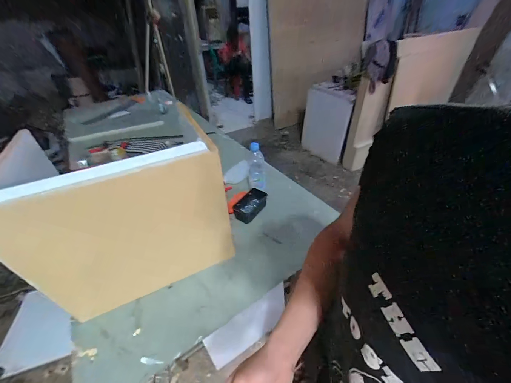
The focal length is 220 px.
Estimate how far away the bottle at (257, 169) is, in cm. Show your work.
Opposite edges: (257, 142), (257, 188)
Physical size ≈ 18.5 cm
Apparent size = 188 - 142 = 46 px
Distance from the camera = focal length × physical size / apparent size = 220 × 18.5 / 46 = 88.5 cm
